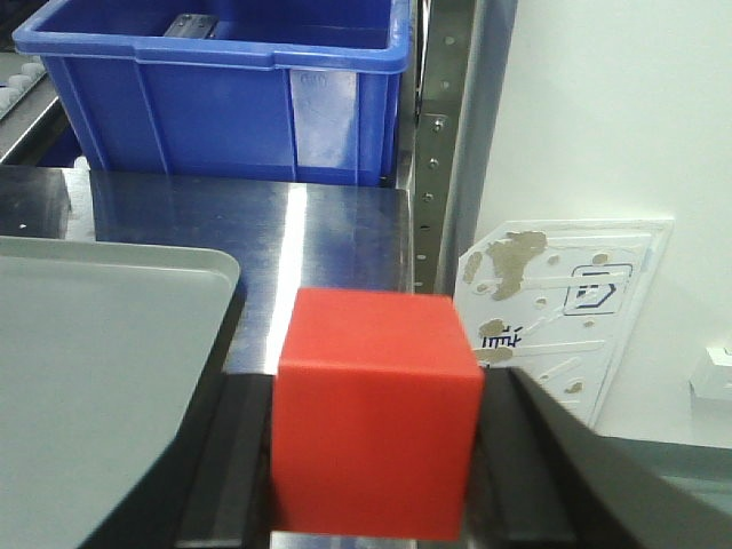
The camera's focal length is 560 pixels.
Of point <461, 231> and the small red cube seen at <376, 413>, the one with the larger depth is point <461, 231>.
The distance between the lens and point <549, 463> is nine centimetres.
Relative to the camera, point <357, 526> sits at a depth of ten centimetres.
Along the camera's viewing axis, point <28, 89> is seventy-one centimetres out.
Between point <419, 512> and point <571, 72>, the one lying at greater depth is point <571, 72>.
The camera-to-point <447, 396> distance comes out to nine centimetres.
